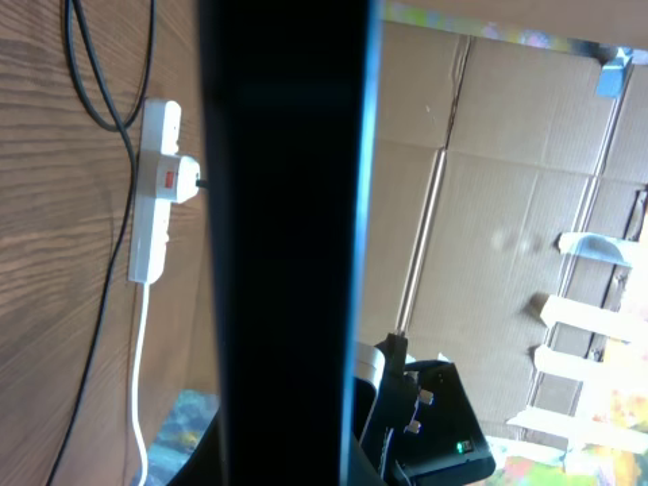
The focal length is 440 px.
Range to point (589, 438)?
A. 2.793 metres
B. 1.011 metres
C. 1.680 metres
B
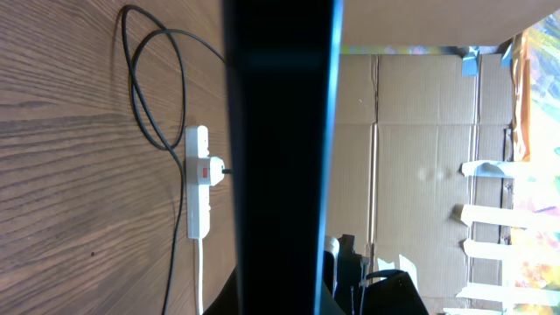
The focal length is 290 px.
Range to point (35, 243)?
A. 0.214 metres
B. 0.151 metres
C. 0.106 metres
A
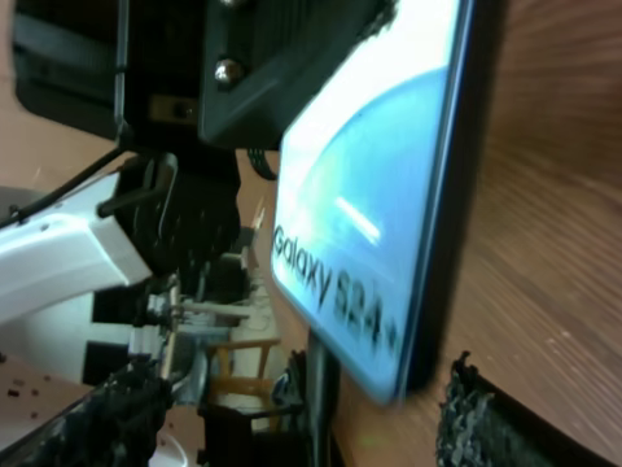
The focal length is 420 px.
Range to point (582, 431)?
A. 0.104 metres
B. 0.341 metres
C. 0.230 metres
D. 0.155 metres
C
